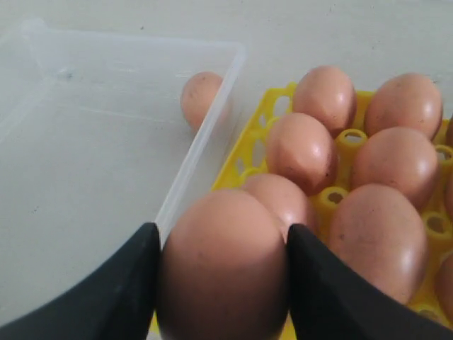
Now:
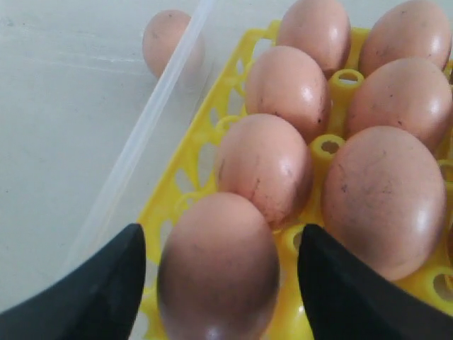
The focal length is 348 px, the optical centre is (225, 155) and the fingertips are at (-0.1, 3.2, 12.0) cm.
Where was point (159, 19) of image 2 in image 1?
[195, 81]
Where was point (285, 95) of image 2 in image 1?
[297, 154]
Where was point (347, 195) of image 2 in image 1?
[344, 243]
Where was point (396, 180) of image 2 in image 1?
[384, 232]
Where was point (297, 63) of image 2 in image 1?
[307, 128]
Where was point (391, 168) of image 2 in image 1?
[380, 222]
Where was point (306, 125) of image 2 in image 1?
[315, 177]
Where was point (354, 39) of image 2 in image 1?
[360, 102]
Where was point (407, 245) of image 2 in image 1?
[393, 286]
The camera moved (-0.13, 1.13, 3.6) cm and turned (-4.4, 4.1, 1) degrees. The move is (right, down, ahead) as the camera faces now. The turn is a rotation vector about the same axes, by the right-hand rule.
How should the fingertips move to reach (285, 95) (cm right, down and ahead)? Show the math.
Match in image 1: (297, 154)
Lens distortion: small
With the camera's turn undone = (297, 154) rotated by (4.4, -4.1, -1) degrees = (271, 126)
Disparity in y = 126 − 95 = 31 px
Pixels from centre = 126 − 155 = -29 px
Depth = (focal length × move down − pixels from centre × move ahead) / disparity = (348 × 1.13 − (-29) × 3.6) / 31 = (393.24 − (-104.4)) / 31 = 497.64 / 31 = 16.1 cm
Right of the camera = (x − centre x) × depth / focal length = (285 − 225) × 16.1 / 348 = 2.8 cm
Down from the camera = (y − centre y) × depth / focal length = (95 − 155) × 16.1 / 348 = -2.8 cm
Offset = (right, down, depth) − fingertips = (2.8, -2.8, 16.1) − (-0.1, 3.2, 12.0) = (2.9, -6.0, 4.1) cm
If I closed now, would that point be between the fingertips? no
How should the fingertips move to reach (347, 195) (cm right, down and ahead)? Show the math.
Match in image 1: (344, 243)
Lens distortion: small
With the camera's turn undone = (344, 243) rotated by (4.4, -4.1, -1) degrees = (316, 212)
Disparity in x = 316 − 347 = -31 px
Pixels from centre = 316 − 225 = 91 px
Depth = (focal length × move right − pixels from centre × move ahead) / disparity = (348 × (-0.13) − 91 × 3.6) / (-31) = (-45.24 − 327.6) / (-31) = -372.84 / (-31) = 12.0 cm
Right of the camera = (x − centre x) × depth / focal length = (347 − 225) × 12.0 / 348 = 4.2 cm
Down from the camera = (y − centre y) × depth / focal length = (195 − 155) × 12.0 / 348 = 1.4 cm
Offset = (right, down, depth) − fingertips = (4.2, 1.4, 12.0) − (-0.1, 3.2, 12.0) = (4.3, -1.8, 0.0) cm
If I closed now, would that point be between the fingertips? no
